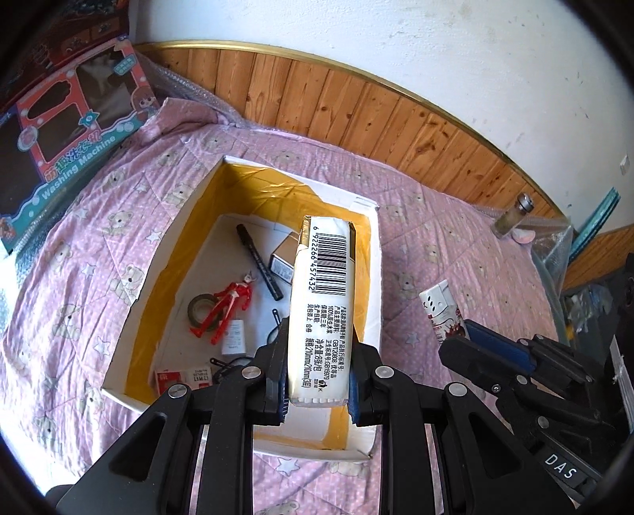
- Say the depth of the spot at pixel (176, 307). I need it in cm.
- I'd estimate 27 centimetres.
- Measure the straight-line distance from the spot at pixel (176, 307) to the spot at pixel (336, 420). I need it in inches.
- I get 9 inches.
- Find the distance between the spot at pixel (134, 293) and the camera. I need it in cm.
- About 27 centimetres.
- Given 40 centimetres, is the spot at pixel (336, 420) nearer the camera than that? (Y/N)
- Y
